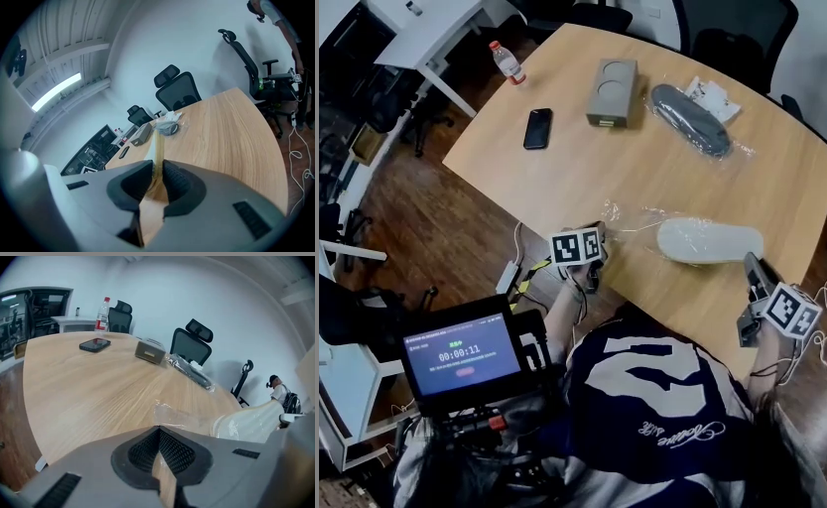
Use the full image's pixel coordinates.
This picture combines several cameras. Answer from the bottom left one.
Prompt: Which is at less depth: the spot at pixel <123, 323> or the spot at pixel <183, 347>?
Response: It's the spot at pixel <183, 347>.

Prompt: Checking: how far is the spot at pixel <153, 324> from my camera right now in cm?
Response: 138.4 centimeters.

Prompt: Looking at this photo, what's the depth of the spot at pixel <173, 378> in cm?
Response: It's about 32.9 centimeters away.

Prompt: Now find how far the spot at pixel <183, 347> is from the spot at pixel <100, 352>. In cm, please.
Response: I get 86.9 centimeters.

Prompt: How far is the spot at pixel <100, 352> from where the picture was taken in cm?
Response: Close to 26.0 centimeters.

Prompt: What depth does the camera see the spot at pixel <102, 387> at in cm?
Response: It's 15.2 centimeters away.

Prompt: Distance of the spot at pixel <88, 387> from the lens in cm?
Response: Roughly 13.7 centimeters.

